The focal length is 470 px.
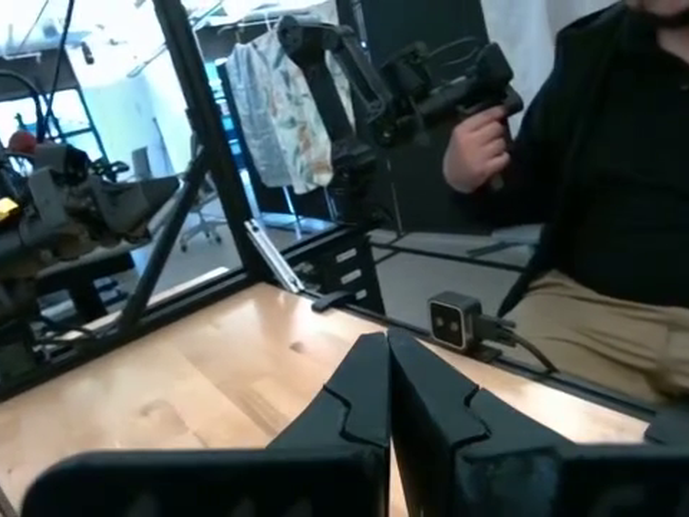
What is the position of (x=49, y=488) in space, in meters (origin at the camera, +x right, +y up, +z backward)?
(-0.023, -0.018, -0.035)

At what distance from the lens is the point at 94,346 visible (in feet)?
2.15

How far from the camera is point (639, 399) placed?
1.120 ft

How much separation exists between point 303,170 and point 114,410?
3.94 metres

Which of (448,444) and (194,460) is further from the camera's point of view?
(448,444)

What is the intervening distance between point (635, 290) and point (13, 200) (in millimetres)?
815

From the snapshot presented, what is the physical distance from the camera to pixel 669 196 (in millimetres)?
634

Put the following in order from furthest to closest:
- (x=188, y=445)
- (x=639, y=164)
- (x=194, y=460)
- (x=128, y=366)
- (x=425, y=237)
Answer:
(x=425, y=237) → (x=639, y=164) → (x=128, y=366) → (x=188, y=445) → (x=194, y=460)

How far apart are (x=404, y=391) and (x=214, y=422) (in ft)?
1.33

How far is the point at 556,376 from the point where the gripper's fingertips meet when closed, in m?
0.33

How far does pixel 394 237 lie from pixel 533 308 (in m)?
3.16

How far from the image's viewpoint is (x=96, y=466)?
3.5 cm

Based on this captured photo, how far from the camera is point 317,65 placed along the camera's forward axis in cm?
86.4

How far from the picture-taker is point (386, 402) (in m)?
0.07

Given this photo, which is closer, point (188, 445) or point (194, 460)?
point (194, 460)

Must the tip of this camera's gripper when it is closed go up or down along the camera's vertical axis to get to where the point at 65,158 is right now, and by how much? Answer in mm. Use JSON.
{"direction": "up", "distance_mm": 121}

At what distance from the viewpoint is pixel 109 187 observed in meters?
0.45

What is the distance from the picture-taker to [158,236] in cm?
68.3

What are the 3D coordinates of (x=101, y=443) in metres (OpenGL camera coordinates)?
(-0.242, -0.183, -0.453)

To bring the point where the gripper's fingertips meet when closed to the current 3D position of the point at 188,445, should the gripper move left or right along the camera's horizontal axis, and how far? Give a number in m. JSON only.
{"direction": "left", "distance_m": 0.150}

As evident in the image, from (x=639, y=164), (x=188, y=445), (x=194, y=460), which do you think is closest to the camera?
(x=194, y=460)

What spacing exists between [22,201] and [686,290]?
0.82m

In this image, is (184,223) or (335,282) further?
(335,282)

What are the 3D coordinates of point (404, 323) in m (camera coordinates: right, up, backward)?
(0.069, -0.076, -0.540)

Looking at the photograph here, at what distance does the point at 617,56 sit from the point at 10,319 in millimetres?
920

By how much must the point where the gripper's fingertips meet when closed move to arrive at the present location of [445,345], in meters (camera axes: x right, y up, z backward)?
(0.091, -0.065, -0.349)

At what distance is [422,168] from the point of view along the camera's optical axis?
3562 millimetres
